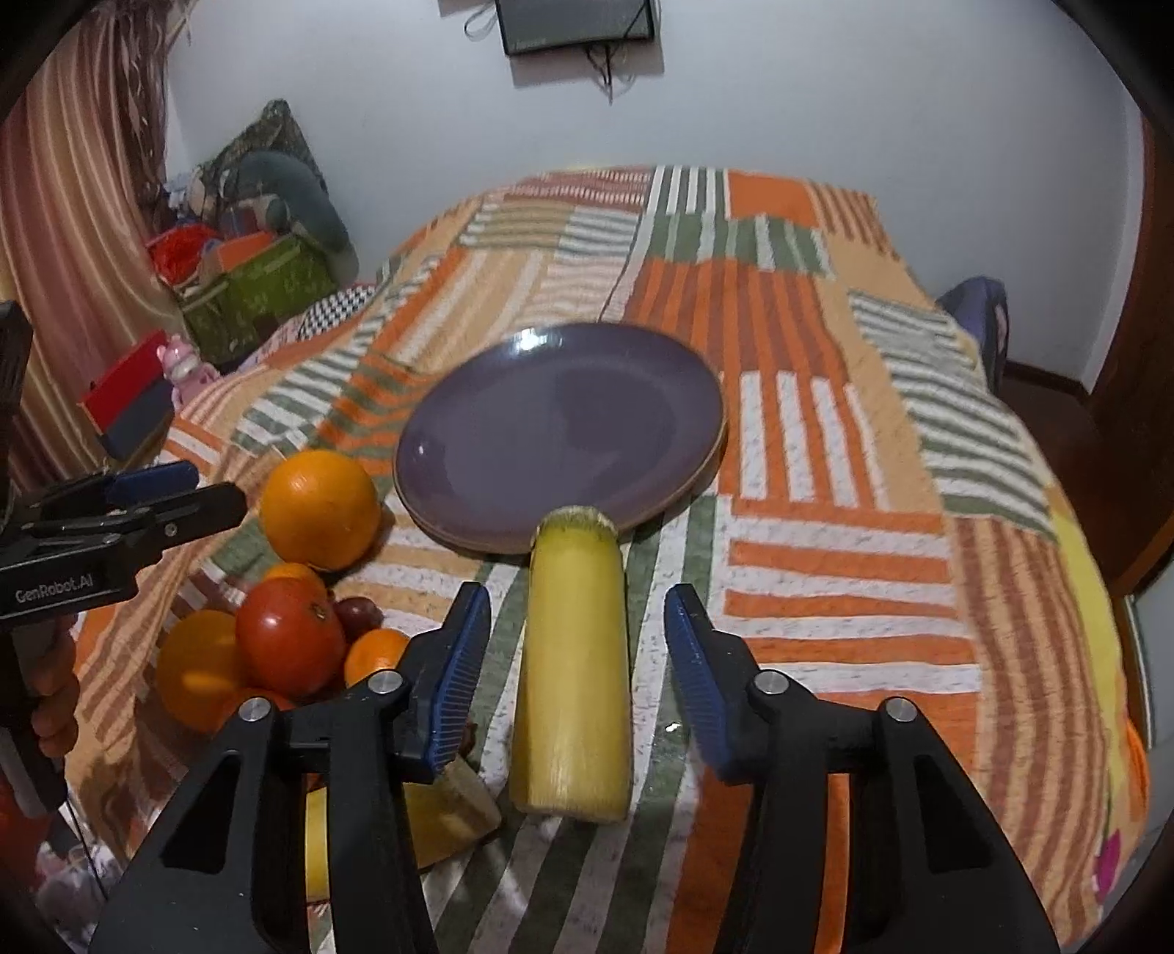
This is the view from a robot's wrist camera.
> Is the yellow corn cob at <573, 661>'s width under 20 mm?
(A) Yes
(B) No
B
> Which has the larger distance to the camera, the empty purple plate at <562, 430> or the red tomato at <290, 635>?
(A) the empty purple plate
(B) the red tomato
A
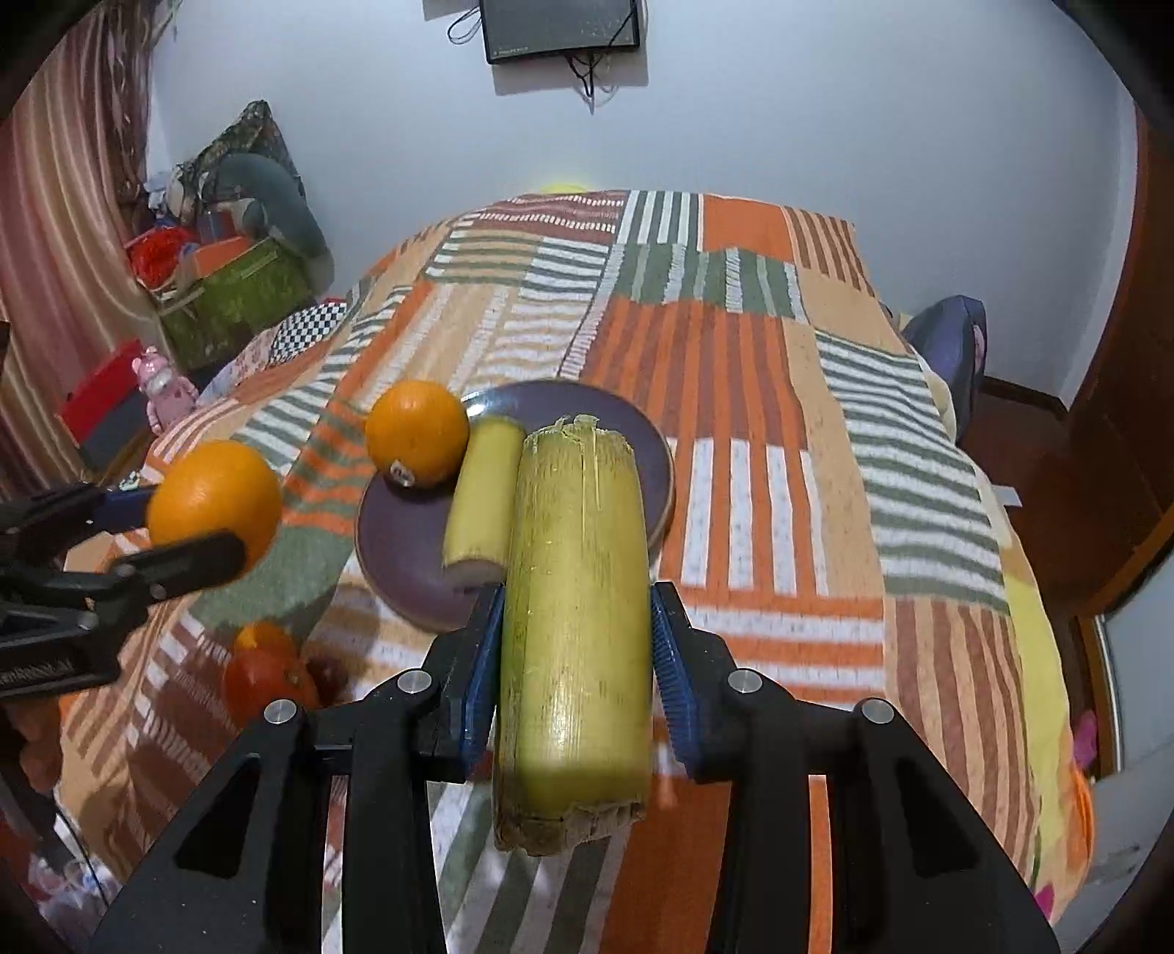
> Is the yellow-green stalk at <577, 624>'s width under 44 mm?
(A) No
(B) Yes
B
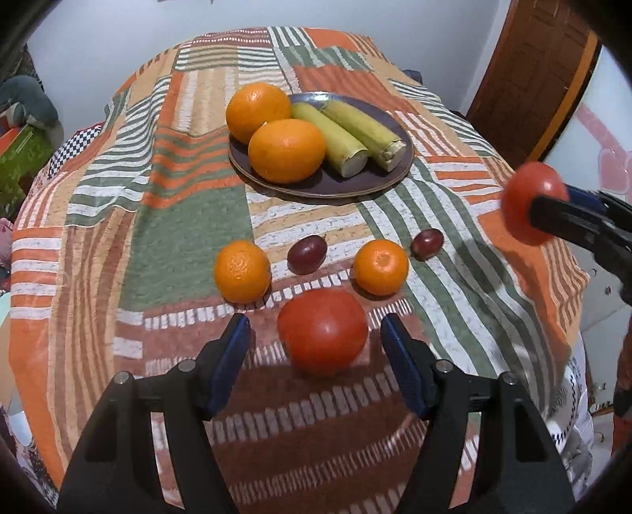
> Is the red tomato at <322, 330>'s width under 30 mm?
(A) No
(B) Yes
A
